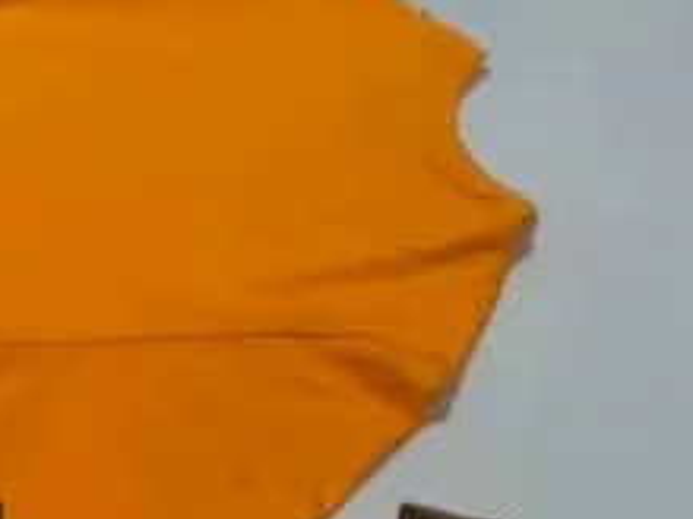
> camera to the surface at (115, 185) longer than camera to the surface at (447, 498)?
yes
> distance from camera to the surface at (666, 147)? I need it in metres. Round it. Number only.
0.50
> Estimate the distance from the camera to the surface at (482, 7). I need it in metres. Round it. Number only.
0.63
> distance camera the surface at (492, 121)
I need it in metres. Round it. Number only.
0.51
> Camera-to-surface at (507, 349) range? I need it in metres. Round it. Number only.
0.37
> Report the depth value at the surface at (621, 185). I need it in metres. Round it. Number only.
0.47
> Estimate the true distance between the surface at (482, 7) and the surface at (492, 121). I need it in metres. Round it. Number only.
0.15
